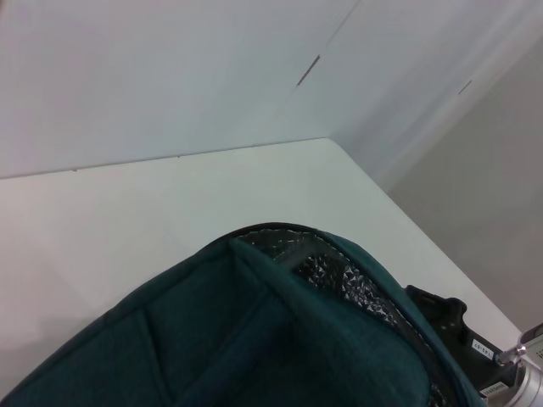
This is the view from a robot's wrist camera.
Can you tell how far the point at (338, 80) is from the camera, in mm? It's roughly 694 mm from the lens.
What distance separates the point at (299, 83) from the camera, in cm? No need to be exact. It's 62 cm away.
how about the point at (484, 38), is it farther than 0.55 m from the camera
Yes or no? Yes
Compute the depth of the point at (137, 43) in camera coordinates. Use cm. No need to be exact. 39 cm from the camera.
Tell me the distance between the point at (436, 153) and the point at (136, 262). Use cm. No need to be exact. Just about 139 cm.
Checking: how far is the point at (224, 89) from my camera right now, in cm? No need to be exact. It's 52 cm away.
